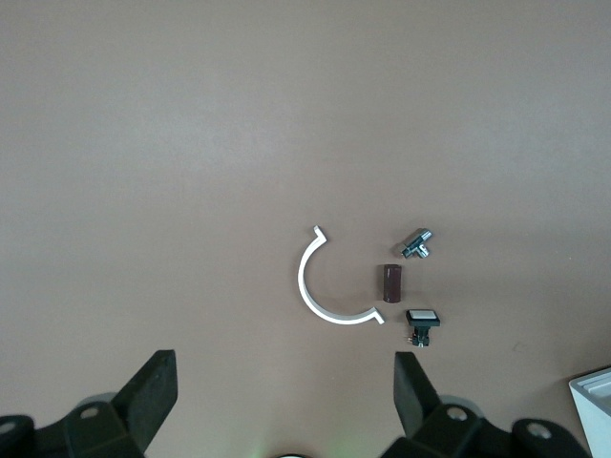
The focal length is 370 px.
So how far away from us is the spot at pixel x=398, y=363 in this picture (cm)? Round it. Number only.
15
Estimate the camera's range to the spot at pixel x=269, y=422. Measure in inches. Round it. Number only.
27
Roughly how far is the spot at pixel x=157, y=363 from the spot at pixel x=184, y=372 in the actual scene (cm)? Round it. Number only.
61
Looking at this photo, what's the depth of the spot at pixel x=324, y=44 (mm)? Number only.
583
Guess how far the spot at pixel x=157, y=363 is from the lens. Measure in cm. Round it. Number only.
14
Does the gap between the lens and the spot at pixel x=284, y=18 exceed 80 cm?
no
